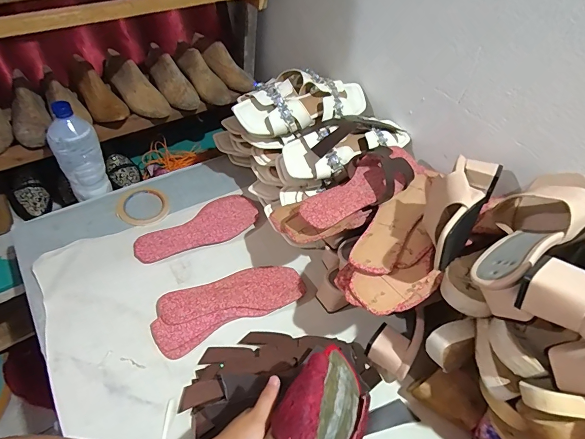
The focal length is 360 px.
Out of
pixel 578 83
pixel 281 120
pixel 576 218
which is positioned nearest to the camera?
pixel 576 218

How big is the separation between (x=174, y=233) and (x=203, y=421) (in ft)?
1.08

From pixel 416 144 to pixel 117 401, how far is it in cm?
65.8

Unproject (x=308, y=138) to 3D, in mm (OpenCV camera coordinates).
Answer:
(27, -140, 632)

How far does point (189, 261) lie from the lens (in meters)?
0.66

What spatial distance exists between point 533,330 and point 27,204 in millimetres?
996

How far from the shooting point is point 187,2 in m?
0.69

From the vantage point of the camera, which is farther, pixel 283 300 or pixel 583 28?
pixel 283 300

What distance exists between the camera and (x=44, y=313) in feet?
1.81

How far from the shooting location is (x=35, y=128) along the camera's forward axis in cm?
73.4

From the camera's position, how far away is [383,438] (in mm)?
511

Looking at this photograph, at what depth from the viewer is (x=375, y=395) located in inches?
21.35

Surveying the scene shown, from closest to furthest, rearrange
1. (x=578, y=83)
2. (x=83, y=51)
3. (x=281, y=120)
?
1. (x=578, y=83)
2. (x=281, y=120)
3. (x=83, y=51)

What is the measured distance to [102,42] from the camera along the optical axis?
0.90m

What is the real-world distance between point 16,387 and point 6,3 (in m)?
1.13

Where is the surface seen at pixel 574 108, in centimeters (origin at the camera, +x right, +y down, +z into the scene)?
(36.0, -14.2, 48.8)

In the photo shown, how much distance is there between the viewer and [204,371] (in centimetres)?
53.3

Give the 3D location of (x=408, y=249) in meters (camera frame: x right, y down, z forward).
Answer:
(0.157, 0.041, 0.506)

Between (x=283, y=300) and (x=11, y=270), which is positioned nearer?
(x=283, y=300)

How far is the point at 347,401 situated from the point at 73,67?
91.7 centimetres

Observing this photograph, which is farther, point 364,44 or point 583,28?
point 364,44

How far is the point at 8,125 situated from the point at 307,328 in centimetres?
74.9

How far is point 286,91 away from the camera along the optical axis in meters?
0.69
